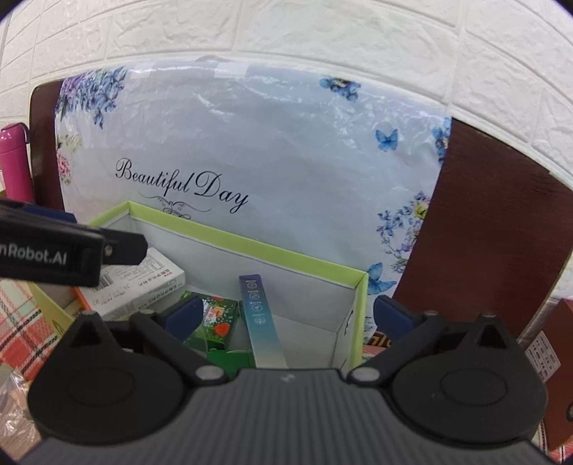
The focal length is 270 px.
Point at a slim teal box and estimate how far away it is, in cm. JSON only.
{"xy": [267, 351], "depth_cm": 17.9}
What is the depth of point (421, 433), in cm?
3.5
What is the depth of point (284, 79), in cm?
18.8
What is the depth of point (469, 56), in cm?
15.4
